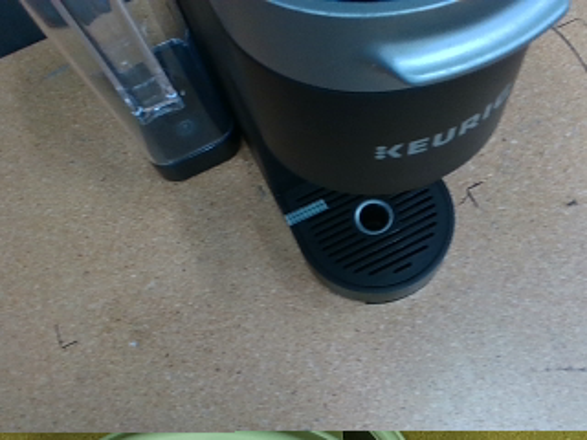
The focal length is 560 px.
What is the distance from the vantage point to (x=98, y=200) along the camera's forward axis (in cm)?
48.6

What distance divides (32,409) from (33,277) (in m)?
0.10

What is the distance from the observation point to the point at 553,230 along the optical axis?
43.2 cm

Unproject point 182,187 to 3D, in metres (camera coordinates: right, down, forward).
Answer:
(-0.103, -0.027, 0.482)

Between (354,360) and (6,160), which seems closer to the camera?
(354,360)

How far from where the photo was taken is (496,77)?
18.7 cm

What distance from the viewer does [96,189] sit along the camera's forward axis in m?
0.49

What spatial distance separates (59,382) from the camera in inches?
16.91

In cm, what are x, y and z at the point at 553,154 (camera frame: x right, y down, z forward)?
(20.1, -5.2, 45.5)

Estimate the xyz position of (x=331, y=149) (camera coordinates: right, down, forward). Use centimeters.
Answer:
(1.1, -2.7, 21.5)

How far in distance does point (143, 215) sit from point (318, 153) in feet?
0.96

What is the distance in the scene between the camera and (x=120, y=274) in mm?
458

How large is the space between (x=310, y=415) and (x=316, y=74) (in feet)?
0.96

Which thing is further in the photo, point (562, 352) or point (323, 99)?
point (562, 352)

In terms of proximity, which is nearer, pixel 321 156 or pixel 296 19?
pixel 296 19

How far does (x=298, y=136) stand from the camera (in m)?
0.22

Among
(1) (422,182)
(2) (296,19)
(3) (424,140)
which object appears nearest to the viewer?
(2) (296,19)

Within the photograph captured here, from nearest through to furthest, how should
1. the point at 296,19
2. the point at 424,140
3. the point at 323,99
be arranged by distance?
the point at 296,19
the point at 323,99
the point at 424,140

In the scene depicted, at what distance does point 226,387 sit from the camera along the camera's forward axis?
16.29 inches

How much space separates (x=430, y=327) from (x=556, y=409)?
9.8 cm

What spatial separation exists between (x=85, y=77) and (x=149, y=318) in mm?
187

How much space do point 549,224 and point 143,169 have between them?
33.7 cm

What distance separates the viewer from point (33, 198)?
49.5 centimetres
